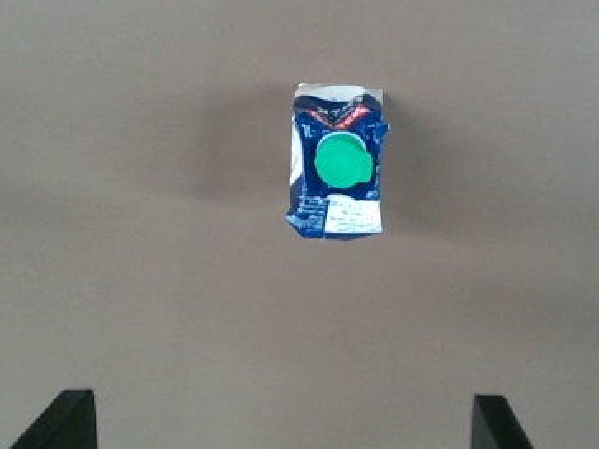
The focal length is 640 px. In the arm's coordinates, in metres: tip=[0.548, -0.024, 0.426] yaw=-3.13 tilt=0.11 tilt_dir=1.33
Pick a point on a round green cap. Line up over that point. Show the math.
Round green cap: pixel (340, 159)
Spot straight below the gripper: (321, 189)
Error right in the image ≈ 0.012 m
Error up in the image ≈ 0.020 m
Image right, in the arm's axes = (cos(yaw), sin(yaw)) = (cos(-3.13), sin(-3.13)) = (-1.000, -0.012)
Image up, in the arm's axes = (-sin(yaw), cos(yaw)) = (0.012, -1.000)
Move = error right · image right + error up · image up = 0.012 · (-1.000, -0.012) + 0.020 · (0.012, -1.000) = (-0.012, -0.020) m
Target = tip + move = (0.548, -0.024) + (-0.012, -0.020) = (0.536, -0.044) m
Length of the move = √((-0.012)² + (-0.020)²) = 0.023 m
Lined up before the move (within 0.02 m)? 0.023 ≥ 0.02, so no
